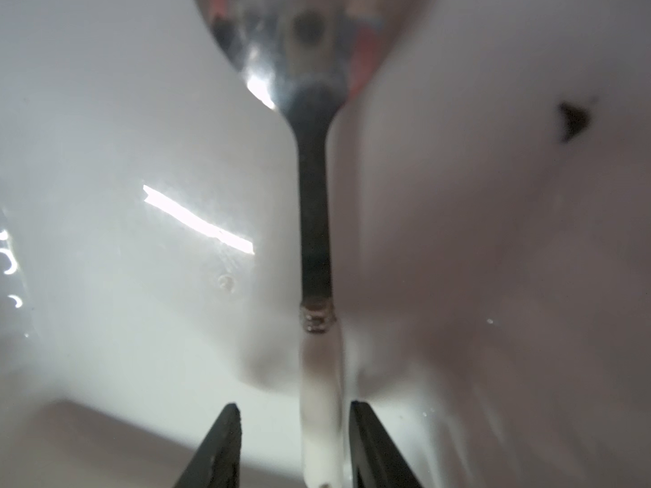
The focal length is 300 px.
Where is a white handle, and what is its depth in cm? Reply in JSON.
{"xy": [328, 474], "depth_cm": 9.7}
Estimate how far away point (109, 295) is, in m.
0.091
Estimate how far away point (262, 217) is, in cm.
7.2
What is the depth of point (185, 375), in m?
0.104
